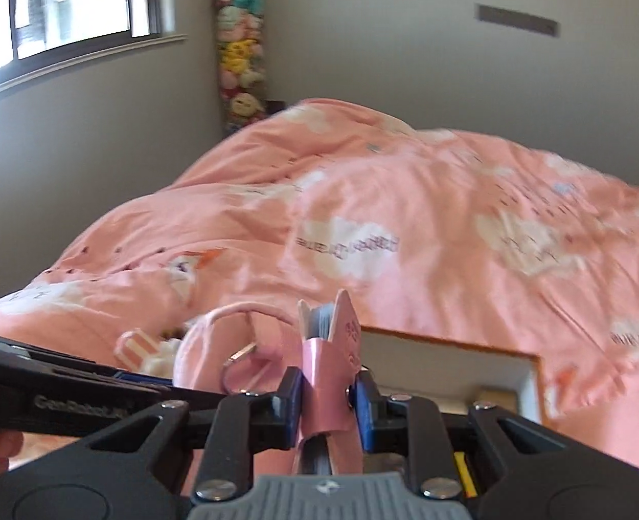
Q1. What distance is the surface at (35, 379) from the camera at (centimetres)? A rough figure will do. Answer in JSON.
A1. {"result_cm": 8}

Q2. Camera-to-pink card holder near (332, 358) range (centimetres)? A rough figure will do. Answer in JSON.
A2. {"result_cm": 13}

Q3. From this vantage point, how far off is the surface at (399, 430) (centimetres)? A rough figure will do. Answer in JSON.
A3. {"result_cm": 9}

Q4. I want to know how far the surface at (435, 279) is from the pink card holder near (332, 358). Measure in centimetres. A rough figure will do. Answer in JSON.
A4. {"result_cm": 43}

